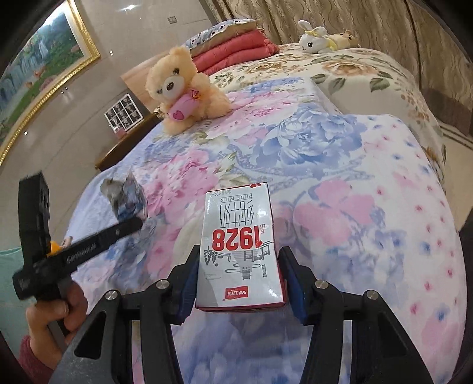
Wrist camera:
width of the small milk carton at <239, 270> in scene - 4.5cm.
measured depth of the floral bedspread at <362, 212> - 12.6cm.
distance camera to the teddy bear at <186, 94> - 32.5cm.
